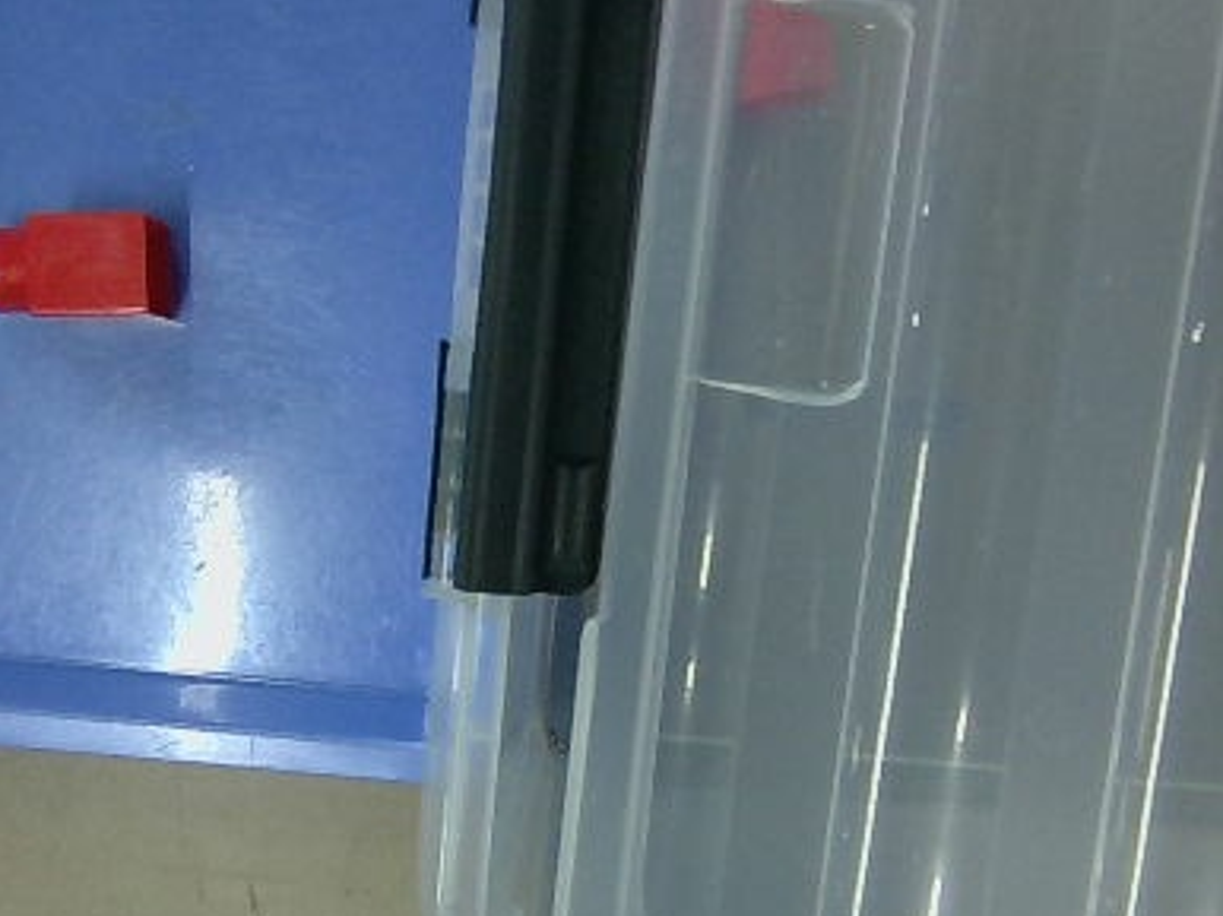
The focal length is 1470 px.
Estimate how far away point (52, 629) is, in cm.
49.6
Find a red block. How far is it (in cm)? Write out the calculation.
Pixel: (96, 261)
Endpoints: (76, 213), (76, 315)
Size in pixels = 315 − 213 = 102 px
Actual size ≈ 3.1 cm
Distance = focal length × actual size / size in pixels = 1470 × 3.1 / 102 = 44.7 cm
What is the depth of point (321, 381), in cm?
48.5
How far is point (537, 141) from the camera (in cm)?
30.5
